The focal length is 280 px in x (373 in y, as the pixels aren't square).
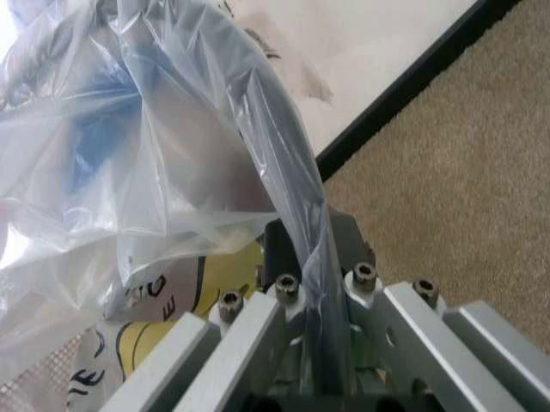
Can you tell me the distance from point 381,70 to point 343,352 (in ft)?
1.479

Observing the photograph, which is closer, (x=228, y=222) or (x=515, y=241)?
(x=228, y=222)

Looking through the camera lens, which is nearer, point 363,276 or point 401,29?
point 363,276

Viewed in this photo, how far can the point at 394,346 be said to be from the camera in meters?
0.077

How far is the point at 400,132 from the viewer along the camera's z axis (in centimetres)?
49.2

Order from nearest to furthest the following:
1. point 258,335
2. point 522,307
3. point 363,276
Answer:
point 258,335 < point 363,276 < point 522,307

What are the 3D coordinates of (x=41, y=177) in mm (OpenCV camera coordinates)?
(-129, -13, 156)

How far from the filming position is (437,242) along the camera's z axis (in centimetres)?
40.4

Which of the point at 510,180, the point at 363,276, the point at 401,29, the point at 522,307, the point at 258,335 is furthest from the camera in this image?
the point at 401,29

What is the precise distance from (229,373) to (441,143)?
0.483 meters

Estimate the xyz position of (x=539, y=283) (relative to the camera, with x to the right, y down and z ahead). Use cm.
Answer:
(30.8, 6.6, 31.9)

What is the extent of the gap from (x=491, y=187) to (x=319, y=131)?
10.39 inches

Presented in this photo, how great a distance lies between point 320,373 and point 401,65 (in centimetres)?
47.0

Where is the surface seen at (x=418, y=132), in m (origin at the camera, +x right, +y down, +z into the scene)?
(0.249, -0.095, 0.471)

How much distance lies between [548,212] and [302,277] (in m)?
0.399

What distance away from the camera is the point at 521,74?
0.395m

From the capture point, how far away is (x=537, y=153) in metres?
0.356

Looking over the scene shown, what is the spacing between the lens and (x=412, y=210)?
0.441 m

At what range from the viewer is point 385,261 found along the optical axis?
0.449 m

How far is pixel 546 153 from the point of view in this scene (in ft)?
1.148

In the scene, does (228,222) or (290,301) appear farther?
(228,222)

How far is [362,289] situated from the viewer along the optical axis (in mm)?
90

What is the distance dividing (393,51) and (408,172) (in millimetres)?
149
